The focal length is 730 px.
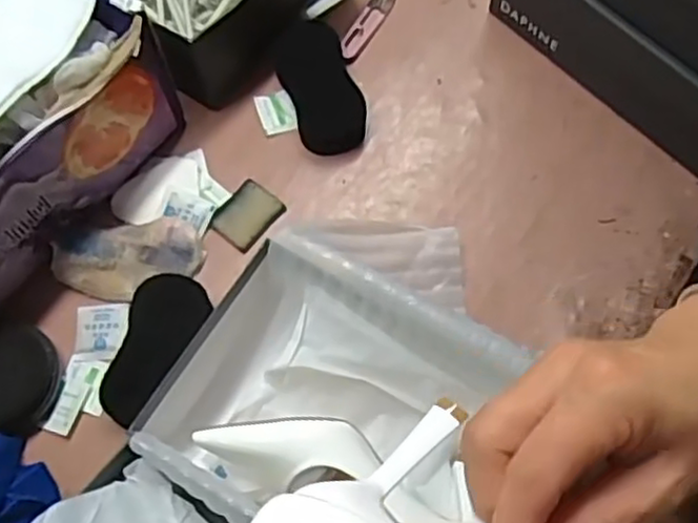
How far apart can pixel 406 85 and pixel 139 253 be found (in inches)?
11.81

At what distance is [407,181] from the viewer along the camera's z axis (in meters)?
0.68

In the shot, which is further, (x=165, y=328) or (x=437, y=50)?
(x=437, y=50)

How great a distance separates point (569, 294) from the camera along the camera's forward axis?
626 millimetres

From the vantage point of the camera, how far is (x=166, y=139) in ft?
2.27

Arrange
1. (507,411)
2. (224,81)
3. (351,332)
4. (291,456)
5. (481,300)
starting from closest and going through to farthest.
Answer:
(507,411) < (291,456) < (351,332) < (481,300) < (224,81)

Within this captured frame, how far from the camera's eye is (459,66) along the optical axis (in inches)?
28.50

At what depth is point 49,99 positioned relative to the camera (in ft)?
1.86

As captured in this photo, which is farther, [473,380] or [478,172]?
[478,172]

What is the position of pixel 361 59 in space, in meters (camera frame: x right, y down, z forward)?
(0.013, -0.197, 0.722)

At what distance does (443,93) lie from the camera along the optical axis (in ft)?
2.35

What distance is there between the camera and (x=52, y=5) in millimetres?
576

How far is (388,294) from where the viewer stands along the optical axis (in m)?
0.52

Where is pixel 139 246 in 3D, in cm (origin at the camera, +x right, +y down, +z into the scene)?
(-18.1, -1.2, 63.9)

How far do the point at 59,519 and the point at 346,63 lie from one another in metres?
0.48

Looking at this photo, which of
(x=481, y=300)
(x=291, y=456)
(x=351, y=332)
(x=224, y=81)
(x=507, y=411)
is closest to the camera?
(x=507, y=411)

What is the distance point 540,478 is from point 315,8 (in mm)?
571

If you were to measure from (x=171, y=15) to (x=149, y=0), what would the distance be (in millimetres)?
25

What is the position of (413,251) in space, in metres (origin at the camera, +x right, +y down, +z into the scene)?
(0.056, -0.008, 0.623)

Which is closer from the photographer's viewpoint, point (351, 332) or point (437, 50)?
point (351, 332)

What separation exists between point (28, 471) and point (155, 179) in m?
0.28

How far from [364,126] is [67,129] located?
260 mm

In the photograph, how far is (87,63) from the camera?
554mm
